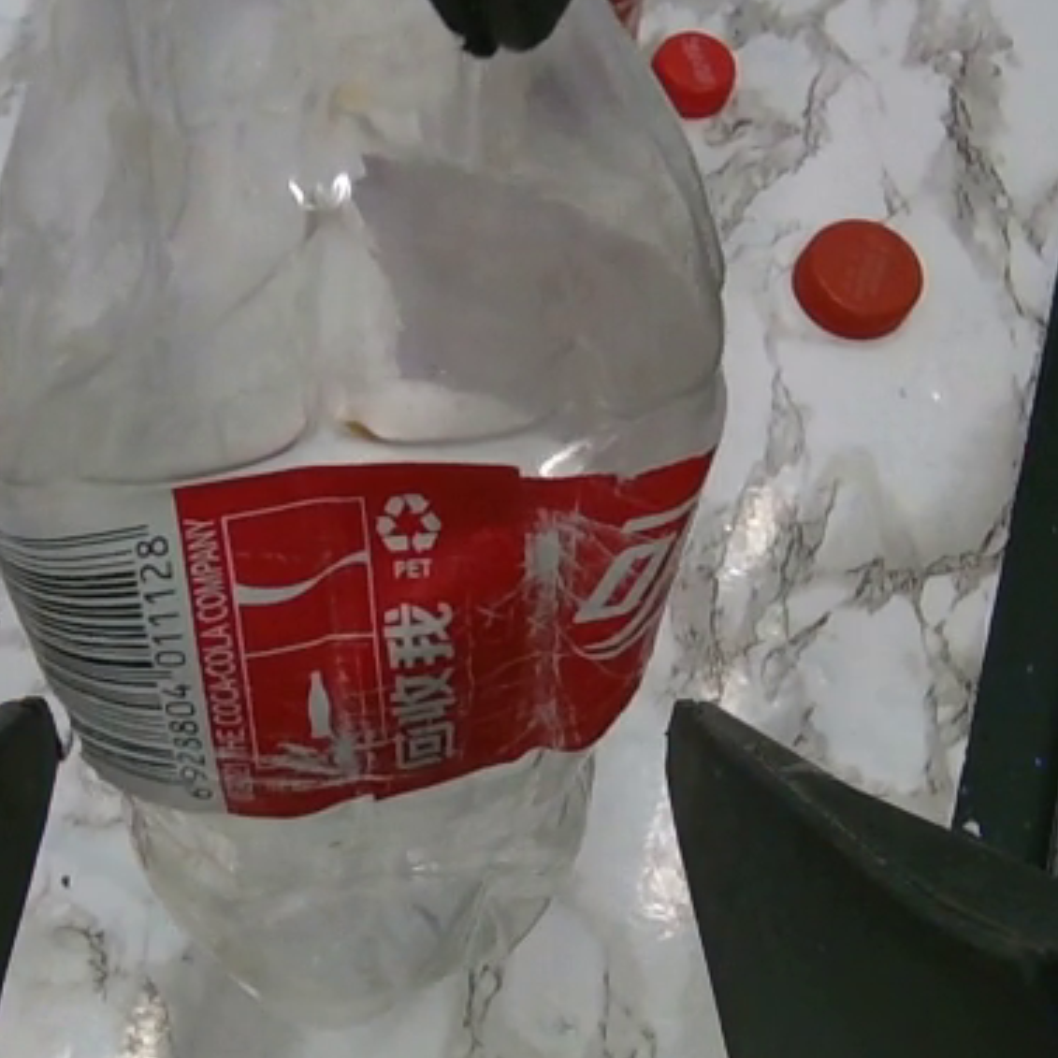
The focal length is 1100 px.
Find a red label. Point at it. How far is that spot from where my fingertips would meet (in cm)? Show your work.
Where the fingertips would meet: at (356, 730), depth ≈ 14.9 cm
Red label: at (411, 627), depth ≈ 8.2 cm
Ahead = object depth − fingertip depth = 8.2 − 14.9 = -6.7 cm
Right of the fingertips ≈ 0.7 cm
Down from the fingertips ≈ -1.6 cm
Straight-line distance = √(ahead² + right² + down²) = √((-6.7)² + 0.7² + (-1.6)²) = 6.9 cm
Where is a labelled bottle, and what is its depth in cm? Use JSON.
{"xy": [343, 402], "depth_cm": 7.3}
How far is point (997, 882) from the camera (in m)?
0.086
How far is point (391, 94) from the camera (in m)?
0.074
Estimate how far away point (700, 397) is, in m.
0.079
